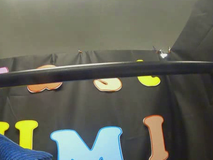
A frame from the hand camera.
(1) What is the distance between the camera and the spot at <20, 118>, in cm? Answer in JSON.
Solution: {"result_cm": 66.5}
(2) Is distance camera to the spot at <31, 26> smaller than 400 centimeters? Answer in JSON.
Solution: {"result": true}
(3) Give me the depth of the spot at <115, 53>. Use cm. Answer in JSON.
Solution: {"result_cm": 118.1}
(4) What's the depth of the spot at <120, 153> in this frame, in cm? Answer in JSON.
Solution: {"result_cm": 61.8}
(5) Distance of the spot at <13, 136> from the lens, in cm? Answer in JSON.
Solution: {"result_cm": 58.5}
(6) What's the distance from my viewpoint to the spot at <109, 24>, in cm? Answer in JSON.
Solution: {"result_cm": 226.4}
